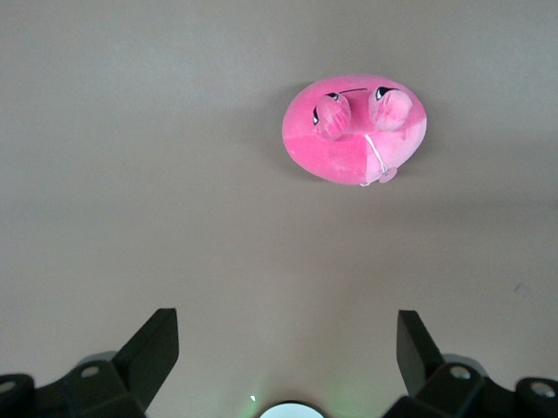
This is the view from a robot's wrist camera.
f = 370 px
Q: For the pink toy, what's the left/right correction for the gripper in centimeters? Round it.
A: right: 6
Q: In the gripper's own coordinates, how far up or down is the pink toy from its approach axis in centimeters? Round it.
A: up: 11
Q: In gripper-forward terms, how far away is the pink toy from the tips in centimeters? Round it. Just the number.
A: 28
